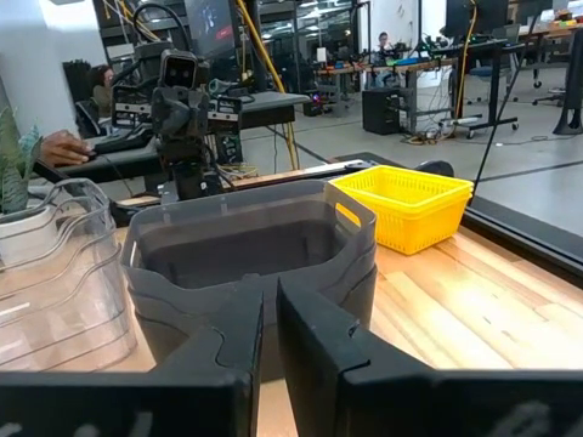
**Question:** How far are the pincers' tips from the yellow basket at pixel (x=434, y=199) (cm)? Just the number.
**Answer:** 40.7

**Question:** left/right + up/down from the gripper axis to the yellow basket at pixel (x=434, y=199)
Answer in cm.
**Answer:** 21.7 right, 7.9 down

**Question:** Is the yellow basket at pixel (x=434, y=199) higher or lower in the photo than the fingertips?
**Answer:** higher

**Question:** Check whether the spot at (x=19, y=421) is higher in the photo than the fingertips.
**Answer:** no

